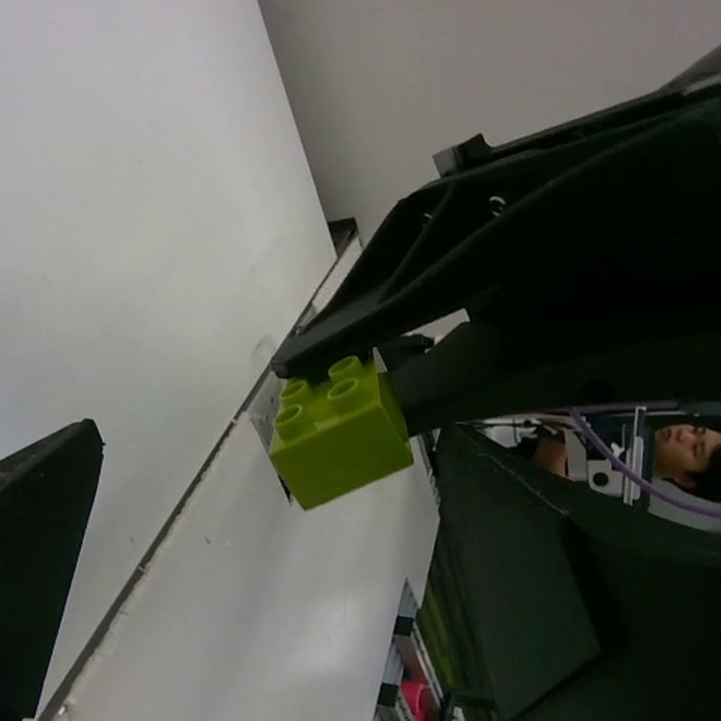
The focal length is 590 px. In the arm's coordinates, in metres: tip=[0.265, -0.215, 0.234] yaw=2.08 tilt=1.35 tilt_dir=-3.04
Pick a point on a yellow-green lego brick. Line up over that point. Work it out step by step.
Yellow-green lego brick: pixel (338, 428)
Spot straight below the gripper: (265, 434)
Error right in the picture ~ 0.002 m
Error up in the picture ~ 0.000 m
Picture right, in the arm's axes = (cos(yaw), sin(yaw)) = (cos(2.08), sin(2.08)) = (-0.487, 0.873)
Picture up, in the arm's axes = (-sin(yaw), cos(yaw)) = (-0.873, -0.487)
Move = error right * picture right + error up * picture up = 0.002 * (-0.487, 0.873) + 0.000 * (-0.873, -0.487) = (-0.001, 0.002) m
New position = tip + move = (0.265, -0.215) + (-0.001, 0.002) = (0.264, -0.213) m
Distance to move = sqrt((-0.001)**2 + 0.002**2) = 0.002 m
Lined up before moving (within 0.02 m)? 0.002 < 0.02, so yes
